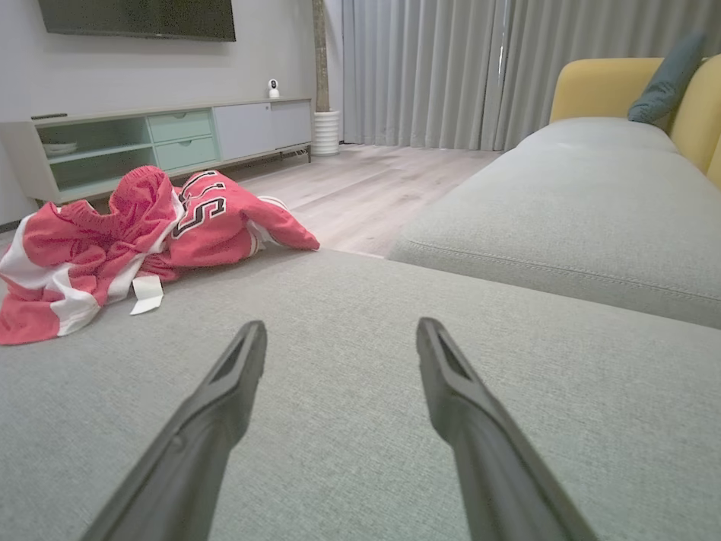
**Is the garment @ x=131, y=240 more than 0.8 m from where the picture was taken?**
No.

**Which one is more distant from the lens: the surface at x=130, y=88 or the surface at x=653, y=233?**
The surface at x=130, y=88 is the farther one.

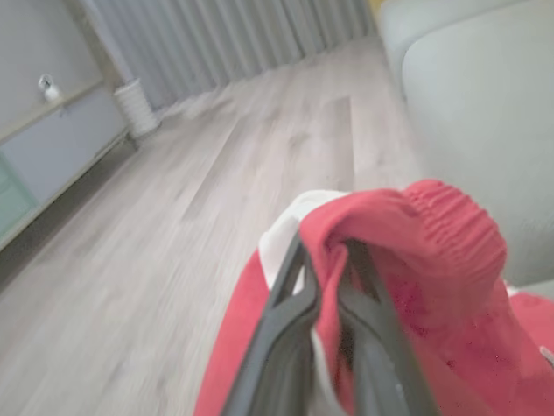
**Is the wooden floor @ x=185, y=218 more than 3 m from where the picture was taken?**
No.

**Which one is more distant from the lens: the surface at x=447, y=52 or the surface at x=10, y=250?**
The surface at x=10, y=250 is the farther one.

